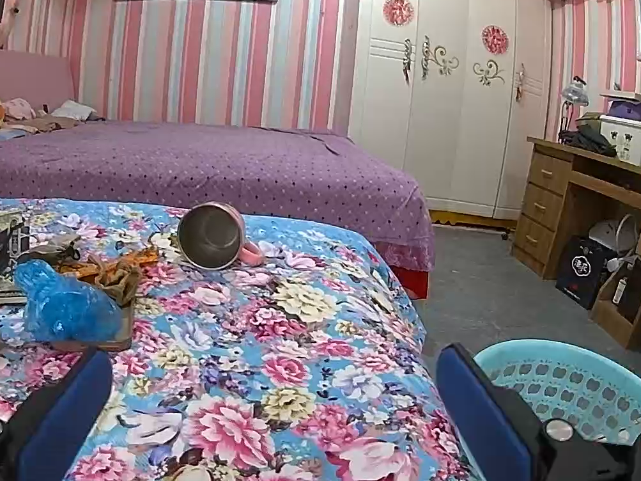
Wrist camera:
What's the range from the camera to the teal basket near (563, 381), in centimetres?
31.3 centimetres
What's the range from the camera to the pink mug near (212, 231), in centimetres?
47.7 centimetres
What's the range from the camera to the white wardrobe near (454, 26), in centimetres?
220.7 centimetres
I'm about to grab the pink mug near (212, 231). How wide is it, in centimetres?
8.3 centimetres
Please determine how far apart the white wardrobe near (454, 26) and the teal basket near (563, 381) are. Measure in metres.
2.615 metres
